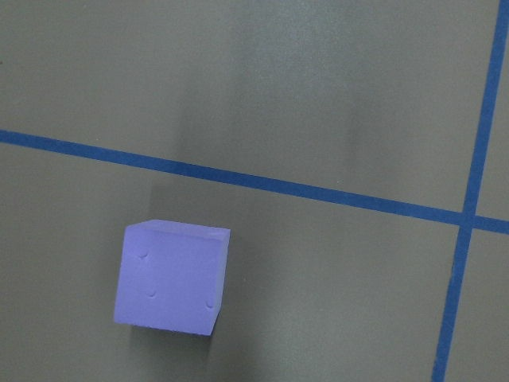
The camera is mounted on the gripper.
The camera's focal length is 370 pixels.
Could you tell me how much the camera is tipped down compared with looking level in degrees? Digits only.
89
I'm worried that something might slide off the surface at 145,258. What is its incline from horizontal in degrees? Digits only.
1
